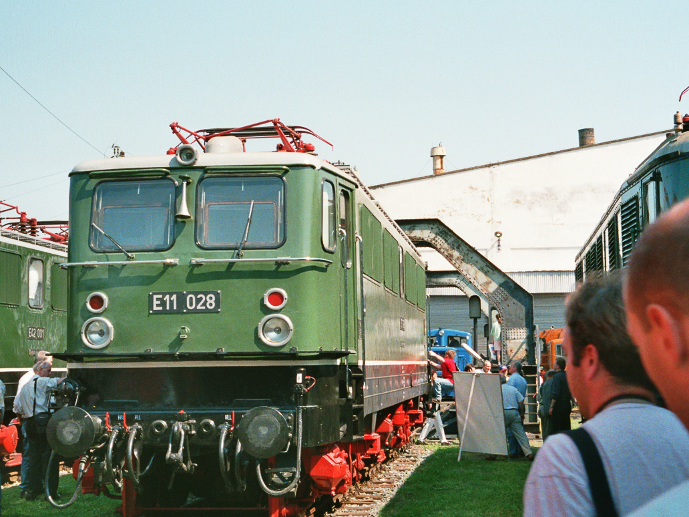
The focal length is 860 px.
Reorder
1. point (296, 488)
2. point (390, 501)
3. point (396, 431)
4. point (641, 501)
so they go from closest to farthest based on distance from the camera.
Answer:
1. point (641, 501)
2. point (296, 488)
3. point (390, 501)
4. point (396, 431)

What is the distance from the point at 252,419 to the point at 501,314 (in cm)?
1234

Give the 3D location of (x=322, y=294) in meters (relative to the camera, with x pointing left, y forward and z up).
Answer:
(0.22, 8.45, -0.36)

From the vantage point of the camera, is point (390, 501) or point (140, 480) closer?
point (140, 480)

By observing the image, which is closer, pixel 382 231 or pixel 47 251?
pixel 382 231

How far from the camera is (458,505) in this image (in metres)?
11.0

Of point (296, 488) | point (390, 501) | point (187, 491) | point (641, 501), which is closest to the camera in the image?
point (641, 501)

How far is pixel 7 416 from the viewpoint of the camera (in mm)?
13914

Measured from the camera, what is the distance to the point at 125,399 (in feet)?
27.9

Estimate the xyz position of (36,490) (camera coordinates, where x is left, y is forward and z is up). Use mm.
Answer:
(4184, 11702, -3151)

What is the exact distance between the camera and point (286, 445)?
7.59 metres

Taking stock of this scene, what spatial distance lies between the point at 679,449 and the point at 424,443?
56.5 ft

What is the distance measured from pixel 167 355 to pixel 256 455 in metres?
1.48

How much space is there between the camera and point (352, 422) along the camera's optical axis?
8.99 m

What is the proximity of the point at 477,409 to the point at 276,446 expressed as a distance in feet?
26.7

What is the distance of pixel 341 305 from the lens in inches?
348

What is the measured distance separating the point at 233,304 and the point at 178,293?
573 millimetres

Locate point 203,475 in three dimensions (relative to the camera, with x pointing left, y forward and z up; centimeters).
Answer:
(146, 893, -225)

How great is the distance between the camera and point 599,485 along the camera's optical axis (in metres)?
1.91

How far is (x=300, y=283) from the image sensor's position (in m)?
8.32

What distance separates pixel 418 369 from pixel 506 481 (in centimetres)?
373

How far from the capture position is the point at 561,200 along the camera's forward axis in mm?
40401

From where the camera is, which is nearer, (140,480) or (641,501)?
(641,501)
